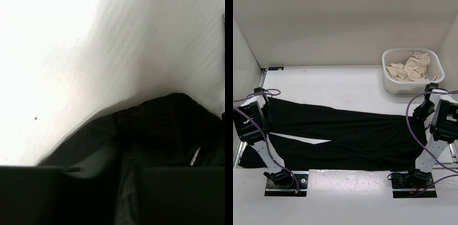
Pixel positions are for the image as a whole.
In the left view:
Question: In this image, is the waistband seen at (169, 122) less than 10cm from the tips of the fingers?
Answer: yes

